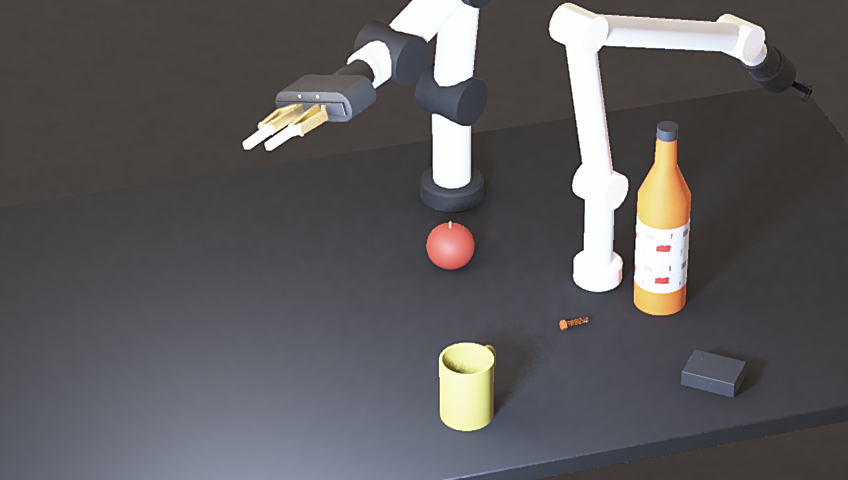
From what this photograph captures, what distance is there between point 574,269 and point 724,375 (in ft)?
1.088

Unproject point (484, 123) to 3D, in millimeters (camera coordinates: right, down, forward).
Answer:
(129, -248, 5417)

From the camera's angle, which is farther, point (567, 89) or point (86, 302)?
point (567, 89)

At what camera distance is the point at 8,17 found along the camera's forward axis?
19.127 feet

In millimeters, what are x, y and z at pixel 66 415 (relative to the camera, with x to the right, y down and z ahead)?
(-499, 245, 3547)

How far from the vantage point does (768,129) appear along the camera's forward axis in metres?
4.146

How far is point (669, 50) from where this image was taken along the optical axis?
222.92 inches

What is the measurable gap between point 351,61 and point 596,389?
0.603 m

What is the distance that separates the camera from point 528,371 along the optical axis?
3.616 meters

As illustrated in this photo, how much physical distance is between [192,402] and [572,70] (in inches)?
27.82

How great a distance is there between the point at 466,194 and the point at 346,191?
201mm

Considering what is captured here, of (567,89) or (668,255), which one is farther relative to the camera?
(567,89)

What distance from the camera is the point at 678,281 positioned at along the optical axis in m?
3.700

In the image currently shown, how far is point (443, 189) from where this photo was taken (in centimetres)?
394.7

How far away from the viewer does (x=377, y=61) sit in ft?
12.177

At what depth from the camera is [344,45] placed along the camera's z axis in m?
5.701

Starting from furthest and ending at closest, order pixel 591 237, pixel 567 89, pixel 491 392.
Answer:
pixel 567 89 → pixel 591 237 → pixel 491 392
